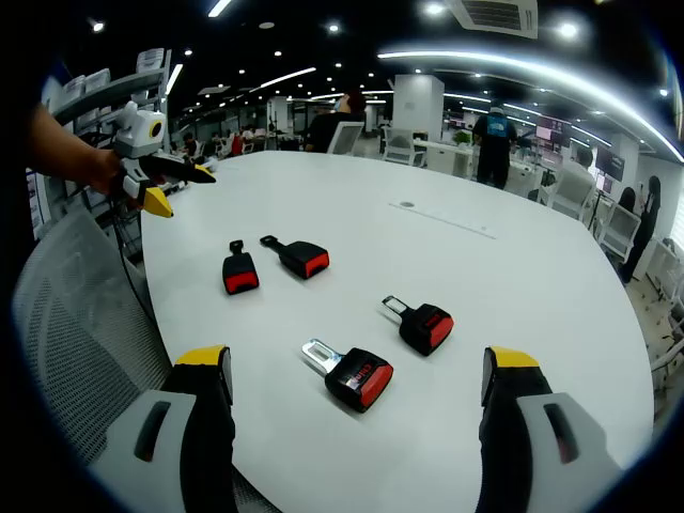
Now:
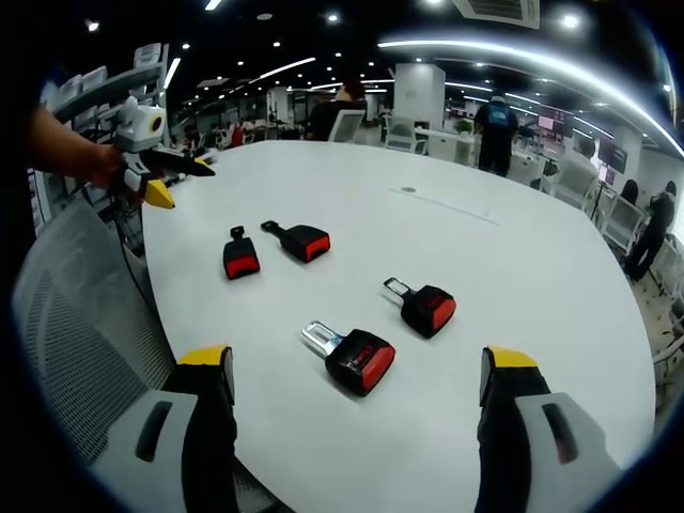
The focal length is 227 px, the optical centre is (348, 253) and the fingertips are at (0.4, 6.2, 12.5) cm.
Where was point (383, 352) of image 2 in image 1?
[381, 370]
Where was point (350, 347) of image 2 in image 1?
[349, 366]
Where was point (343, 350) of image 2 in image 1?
[342, 368]
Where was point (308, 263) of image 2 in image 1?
[307, 280]
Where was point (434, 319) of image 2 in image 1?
[431, 337]
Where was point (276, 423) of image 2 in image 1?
[275, 438]
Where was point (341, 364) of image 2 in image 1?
[340, 382]
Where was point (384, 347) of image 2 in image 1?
[382, 366]
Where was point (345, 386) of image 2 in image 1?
[344, 403]
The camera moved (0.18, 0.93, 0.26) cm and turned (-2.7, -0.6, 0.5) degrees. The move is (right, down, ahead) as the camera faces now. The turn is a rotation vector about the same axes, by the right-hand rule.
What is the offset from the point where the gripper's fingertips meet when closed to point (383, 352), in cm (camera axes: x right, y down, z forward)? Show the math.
Same point in image 1: (381, 370)
Lens distortion: small
Without the rotation = (381, 370) rotated by (2.7, 0.6, -0.5) degrees = (384, 357)
Shift in y = 357 - 352 = 5 px, too small to triangulate
Estimated depth ≈ 17.5 cm
Right of the camera ≈ 2.9 cm
Down from the camera ≈ 8.2 cm
From the fingertips = (right, down, depth) - fingertips = (2.9, 8.2, 17.5) - (0.4, 6.2, 12.5) = (2.5, 2.0, 5.0) cm
Would closing now pinch that exact spot? no
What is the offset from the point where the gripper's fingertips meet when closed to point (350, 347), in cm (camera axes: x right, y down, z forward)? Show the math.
Same point in image 1: (349, 366)
Lens distortion: small
Without the rotation = (349, 366) rotated by (2.7, 0.6, -0.5) degrees = (352, 353)
Shift in y = 353 - 347 = 6 px, too small to triangulate
Estimated depth ≈ 17.8 cm
Right of the camera ≈ 0.2 cm
Down from the camera ≈ 7.9 cm
From the fingertips = (right, down, depth) - fingertips = (0.2, 7.9, 17.8) - (0.4, 6.2, 12.5) = (-0.2, 1.7, 5.3) cm
Would closing now pinch that exact spot? no
